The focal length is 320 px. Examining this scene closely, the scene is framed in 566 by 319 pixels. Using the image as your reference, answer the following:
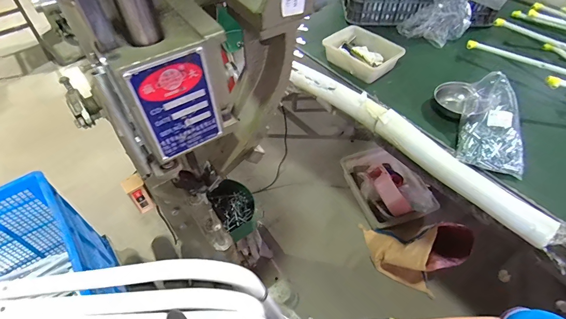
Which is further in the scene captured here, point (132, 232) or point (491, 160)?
point (132, 232)

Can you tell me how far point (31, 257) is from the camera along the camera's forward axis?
4.187 feet

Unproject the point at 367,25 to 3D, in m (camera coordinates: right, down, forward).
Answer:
(0.356, -0.564, 1.331)

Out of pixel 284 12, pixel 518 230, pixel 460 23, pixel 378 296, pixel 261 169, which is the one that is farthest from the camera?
pixel 261 169

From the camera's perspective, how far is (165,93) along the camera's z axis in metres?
0.29

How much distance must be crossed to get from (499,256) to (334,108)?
1.19m

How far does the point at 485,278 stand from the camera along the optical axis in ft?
5.23

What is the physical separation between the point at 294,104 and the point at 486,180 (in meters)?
1.67

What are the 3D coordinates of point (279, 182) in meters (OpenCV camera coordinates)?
(-0.025, 0.144, 2.028)

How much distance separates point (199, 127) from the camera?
336 mm

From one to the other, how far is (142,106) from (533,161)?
1174 millimetres

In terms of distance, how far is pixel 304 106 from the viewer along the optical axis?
7.534 feet

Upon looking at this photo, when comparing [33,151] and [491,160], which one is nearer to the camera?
[491,160]

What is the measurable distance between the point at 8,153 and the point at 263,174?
1794 millimetres

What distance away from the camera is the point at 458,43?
1286 millimetres

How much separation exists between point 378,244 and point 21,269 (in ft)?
5.12

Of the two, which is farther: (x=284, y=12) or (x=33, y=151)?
(x=33, y=151)

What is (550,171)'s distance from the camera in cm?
98.5

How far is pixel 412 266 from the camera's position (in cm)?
125.9

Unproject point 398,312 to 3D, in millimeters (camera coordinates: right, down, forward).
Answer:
(554, 733, 1520)

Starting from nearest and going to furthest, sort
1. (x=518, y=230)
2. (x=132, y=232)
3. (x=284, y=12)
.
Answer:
(x=284, y=12)
(x=518, y=230)
(x=132, y=232)

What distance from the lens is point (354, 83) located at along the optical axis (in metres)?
1.10

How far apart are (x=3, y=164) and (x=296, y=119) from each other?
6.631ft
